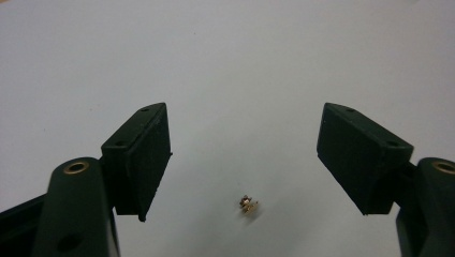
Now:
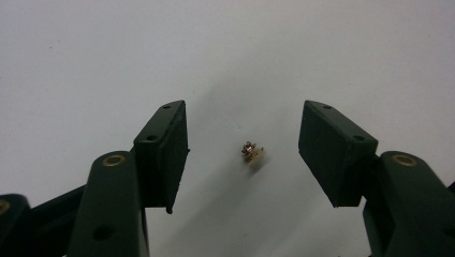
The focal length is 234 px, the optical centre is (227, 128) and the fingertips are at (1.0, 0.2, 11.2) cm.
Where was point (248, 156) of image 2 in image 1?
[245, 207]
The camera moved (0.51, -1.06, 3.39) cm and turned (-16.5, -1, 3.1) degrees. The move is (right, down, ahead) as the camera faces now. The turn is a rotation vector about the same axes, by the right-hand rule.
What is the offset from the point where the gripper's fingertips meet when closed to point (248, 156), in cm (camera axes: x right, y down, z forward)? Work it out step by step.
Same point in image 1: (245, 207)
Lens distortion: small
Without the rotation = (245, 207) rotated by (16.5, 1, -3.1) degrees = (250, 136)
Disparity in y = 136 - 156 = -20 px
Pixels from centre = 136 - 128 = 8 px
Depth = (focal length · move down - pixels from centre · move ahead) / disparity = (234 · (-1.06) - 8 · 3.39) / (-20) = (-248.04 - 27.12) / (-20) = -275.16 / (-20) = 13.8 cm
Right of the camera = (x - centre x) · depth / focal length = (248 - 227) · 13.8 / 234 = 1.2 cm
Down from the camera = (y - centre y) · depth / focal length = (156 - 128) · 13.8 / 234 = 1.7 cm
From the fingertips = (right, down, depth) - fingertips = (1.2, 1.7, 13.8) - (1.0, 0.2, 11.2) = (0.2, 1.5, 2.6) cm
Would the fingertips close on that exact spot? no
